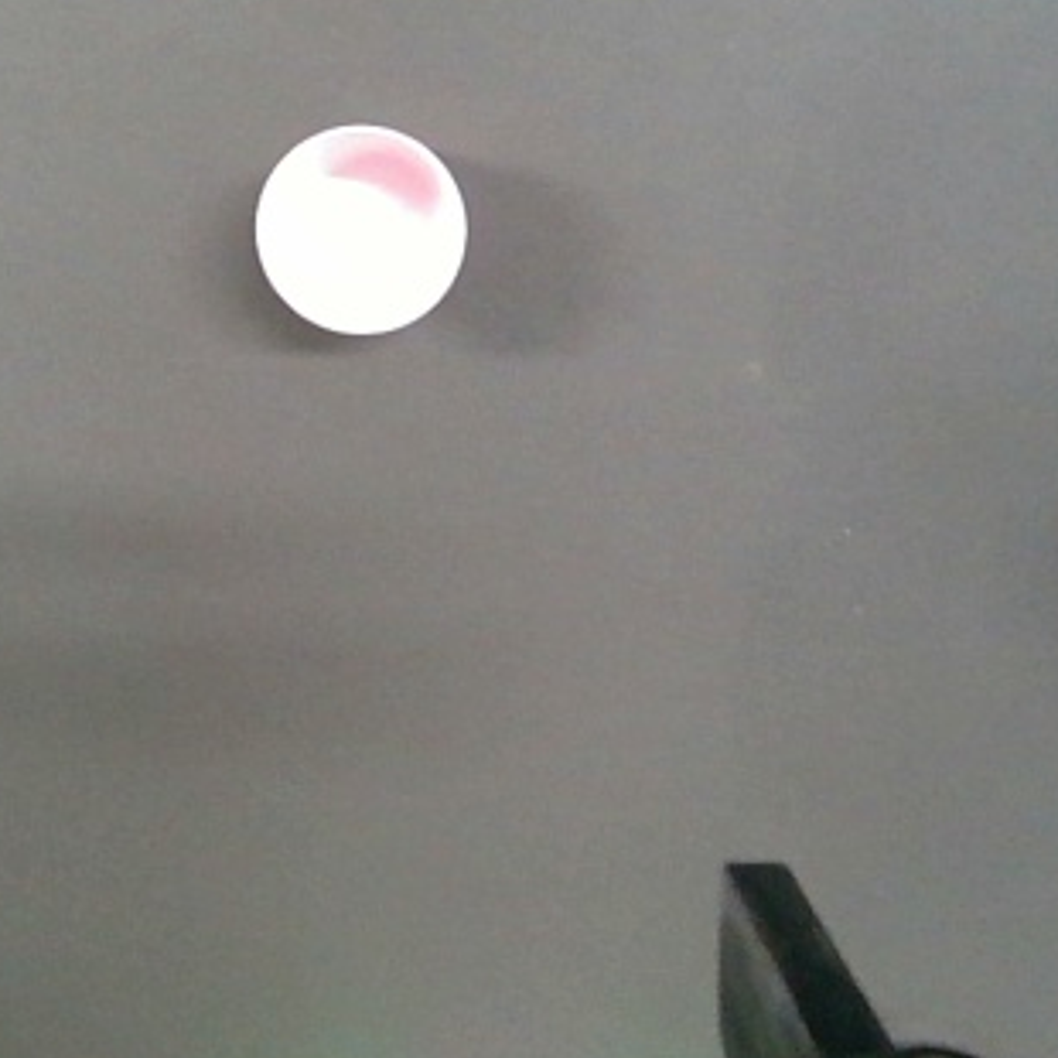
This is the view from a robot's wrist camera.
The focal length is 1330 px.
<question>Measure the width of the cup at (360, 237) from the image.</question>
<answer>8.8 cm</answer>
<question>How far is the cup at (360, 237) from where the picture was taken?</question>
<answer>55.1 cm</answer>
